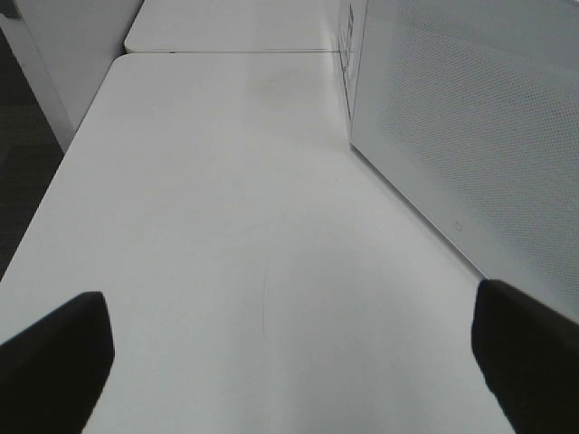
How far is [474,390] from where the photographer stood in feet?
1.142

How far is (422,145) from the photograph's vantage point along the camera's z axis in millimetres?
416

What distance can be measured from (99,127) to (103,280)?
0.241m

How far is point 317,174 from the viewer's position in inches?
20.24

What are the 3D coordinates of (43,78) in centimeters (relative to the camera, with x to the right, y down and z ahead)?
(-28.1, -13.7, 51.9)

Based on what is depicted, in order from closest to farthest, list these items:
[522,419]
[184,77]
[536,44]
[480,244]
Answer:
[522,419]
[536,44]
[480,244]
[184,77]

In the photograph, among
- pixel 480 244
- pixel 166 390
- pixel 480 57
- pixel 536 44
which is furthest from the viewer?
pixel 480 244

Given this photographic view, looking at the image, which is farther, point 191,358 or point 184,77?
point 184,77

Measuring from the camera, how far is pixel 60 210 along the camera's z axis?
1.591 ft

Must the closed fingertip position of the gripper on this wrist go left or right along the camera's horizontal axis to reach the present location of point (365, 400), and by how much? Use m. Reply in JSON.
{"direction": "right", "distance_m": 0.060}

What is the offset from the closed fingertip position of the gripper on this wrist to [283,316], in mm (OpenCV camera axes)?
(-4, 73, 272)

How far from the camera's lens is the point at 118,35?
0.711 m

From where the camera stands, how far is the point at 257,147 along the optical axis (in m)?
0.548

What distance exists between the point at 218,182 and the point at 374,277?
0.673 ft

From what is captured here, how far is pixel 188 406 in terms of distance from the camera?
0.344m

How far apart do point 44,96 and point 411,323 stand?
0.481 metres

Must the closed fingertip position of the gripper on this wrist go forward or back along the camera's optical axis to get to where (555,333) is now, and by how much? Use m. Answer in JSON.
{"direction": "back", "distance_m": 0.032}

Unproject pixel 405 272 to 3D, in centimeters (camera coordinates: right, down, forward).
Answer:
(11.1, 7.1, 42.1)

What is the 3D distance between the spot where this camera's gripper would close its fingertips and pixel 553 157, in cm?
25.9

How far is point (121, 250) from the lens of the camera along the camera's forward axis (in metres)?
0.446

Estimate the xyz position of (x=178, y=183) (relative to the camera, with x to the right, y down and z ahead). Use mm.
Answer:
(-124, -16, 509)

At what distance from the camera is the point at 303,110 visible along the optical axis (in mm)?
596

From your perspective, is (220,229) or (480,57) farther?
(220,229)

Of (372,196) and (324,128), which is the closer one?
(372,196)

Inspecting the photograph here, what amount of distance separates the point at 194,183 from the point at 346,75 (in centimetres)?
25.7

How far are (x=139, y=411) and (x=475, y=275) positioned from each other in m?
0.311

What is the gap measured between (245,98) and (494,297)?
21.45 inches
